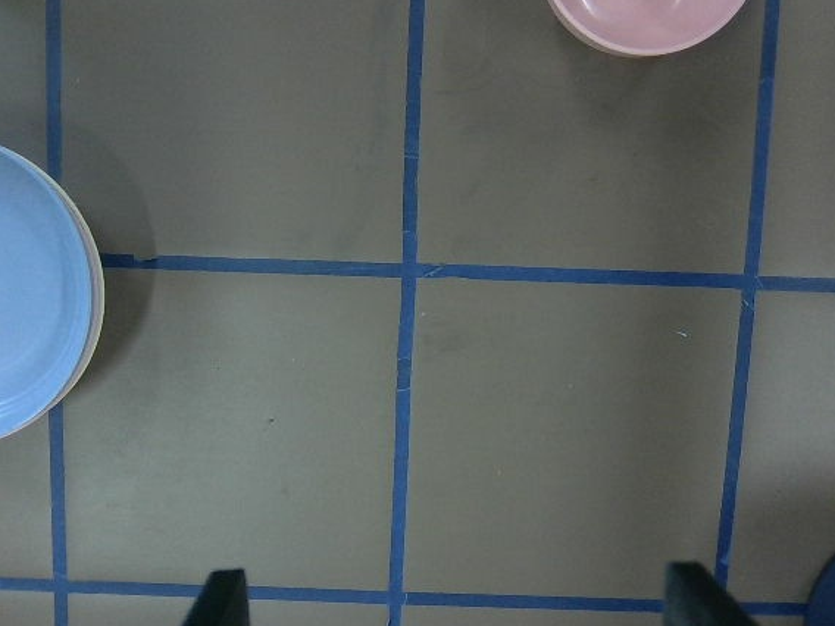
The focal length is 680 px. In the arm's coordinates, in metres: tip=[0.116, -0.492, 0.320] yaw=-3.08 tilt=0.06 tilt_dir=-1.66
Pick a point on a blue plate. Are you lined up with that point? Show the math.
Blue plate: at (11, 287)
Going straight down, the gripper lands at: (418, 397)
Offset right in the picture ≈ -0.284 m
Offset up in the picture ≈ 0.087 m
Picture right, in the arm's axes = (cos(yaw), sin(yaw)) = (cos(-3.08), sin(-3.08)) = (-0.998, -0.062)
Picture up, in the arm's axes = (-sin(yaw), cos(yaw)) = (0.062, -0.998)
Move = offset right × picture right + offset up × picture up = -0.284 × (-0.998, -0.062) + 0.087 × (0.062, -0.998) = (0.289, -0.069) m
Target = tip + move = (0.116, -0.492) + (0.289, -0.069) = (0.405, -0.561) m
Distance to move = √(0.289² + (-0.069)²) = 0.297 m
Lined up (within 0.02 m)? 0.297 ≥ 0.02, so no
